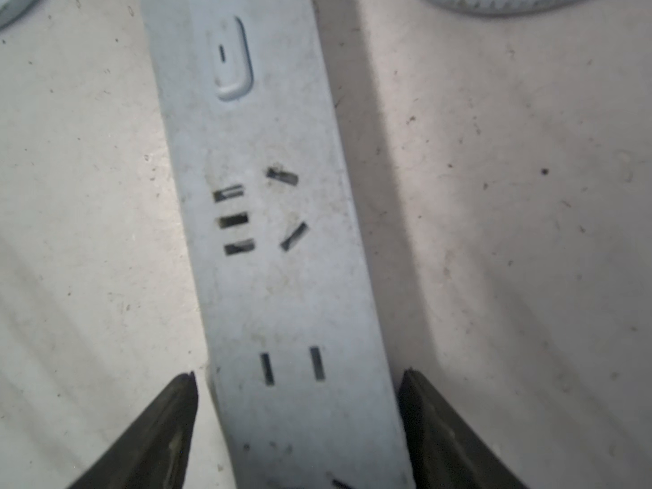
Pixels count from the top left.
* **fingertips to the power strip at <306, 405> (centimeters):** 2.3
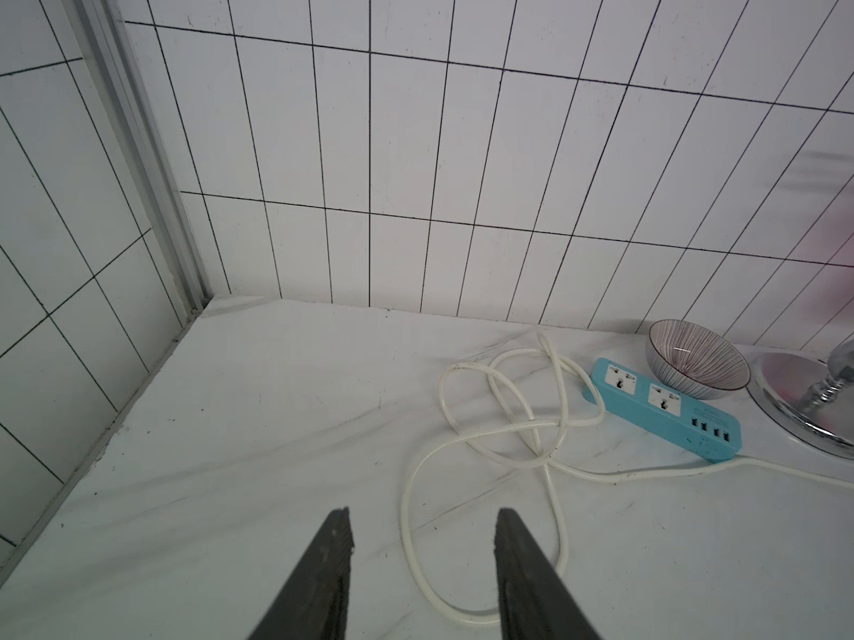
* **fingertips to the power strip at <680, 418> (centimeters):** 42.1
